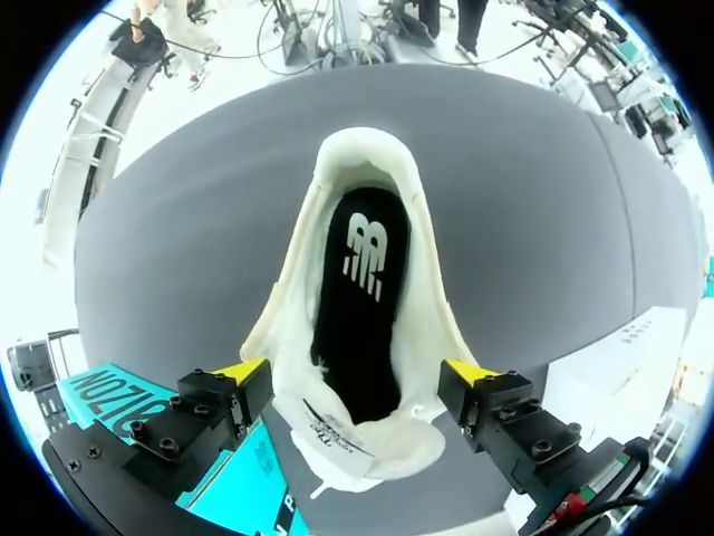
- depth of the surface at (524, 178) (mm): 192
- the surface at (451, 290) depth value (mm): 198
- the surface at (330, 97) distance from viewpoint (mm): 208
- distance from camera to the surface at (441, 127) (mm): 199
- true distance the surface at (209, 267) to the surface at (451, 290) (mm): 244
